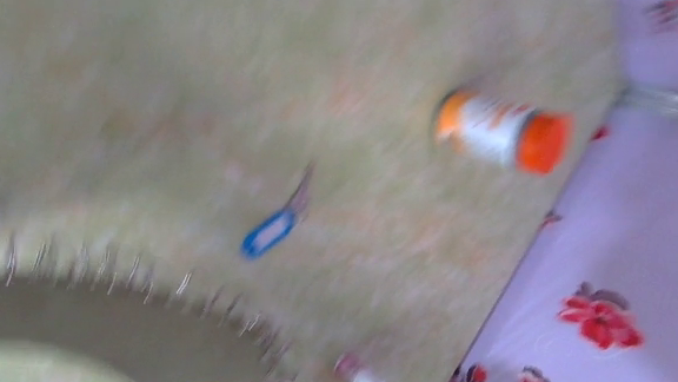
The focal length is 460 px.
**Would the bottle at (506, 133) make it through a 2.4cm-wide passage?
Options: No | Yes**
No

**In the real world, how long is the bottle at (506, 133)?
Options: 6.7cm | 20.5cm | 35.8cm | 11.7cm**
11.7cm

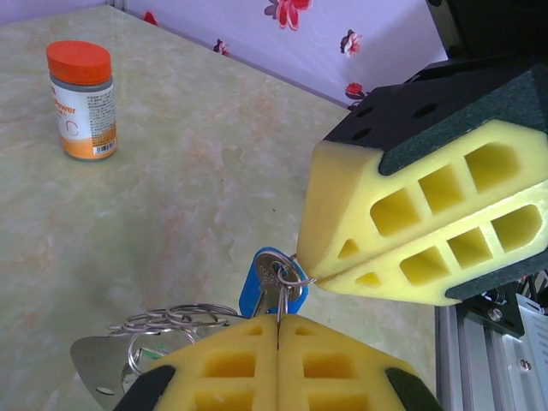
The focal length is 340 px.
**In the real world, how long is the orange-capped white bottle at (80, 68)?
Options: 11.5cm | 17.8cm**
11.5cm

